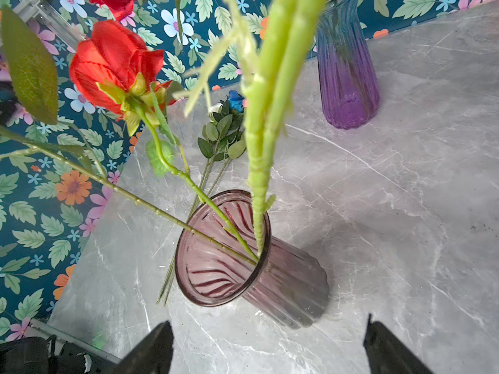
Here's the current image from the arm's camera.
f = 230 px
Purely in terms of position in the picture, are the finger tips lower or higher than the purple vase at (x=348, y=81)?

The finger tips are lower in the picture.

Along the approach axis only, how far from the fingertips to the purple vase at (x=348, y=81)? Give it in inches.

The axial distance from the jaws to the purple vase at (x=348, y=81) is 14.3 inches.

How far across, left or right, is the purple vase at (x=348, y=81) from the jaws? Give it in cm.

The left/right gap between the gripper fingers and the purple vase at (x=348, y=81) measures 13.7 centimeters to the right.

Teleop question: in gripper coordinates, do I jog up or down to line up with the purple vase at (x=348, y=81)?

In the gripper's frame, pointing straight at the purple vase at (x=348, y=81) requires the gripper to move up.

